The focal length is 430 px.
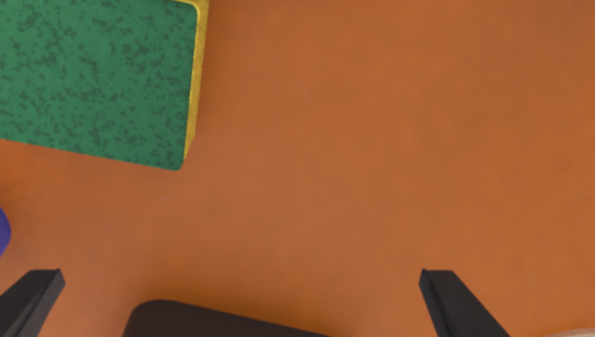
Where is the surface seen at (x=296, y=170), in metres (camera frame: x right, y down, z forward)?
(-0.001, 0.001, 0.202)

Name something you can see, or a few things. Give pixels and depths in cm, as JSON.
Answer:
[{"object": "sponge", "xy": [55, 55], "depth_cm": 14.3}]

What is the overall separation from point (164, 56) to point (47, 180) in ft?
0.347

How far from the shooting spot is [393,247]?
22.7cm

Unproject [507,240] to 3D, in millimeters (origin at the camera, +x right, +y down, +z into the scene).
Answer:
(107, 37, 226)

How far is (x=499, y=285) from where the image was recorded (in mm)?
242

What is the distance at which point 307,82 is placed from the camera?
181 millimetres

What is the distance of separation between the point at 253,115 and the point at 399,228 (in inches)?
3.72

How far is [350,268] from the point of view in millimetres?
235

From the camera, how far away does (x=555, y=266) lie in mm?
235

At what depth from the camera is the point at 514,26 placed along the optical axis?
171 mm

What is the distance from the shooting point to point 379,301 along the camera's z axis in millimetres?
248

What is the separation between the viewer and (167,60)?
145 millimetres
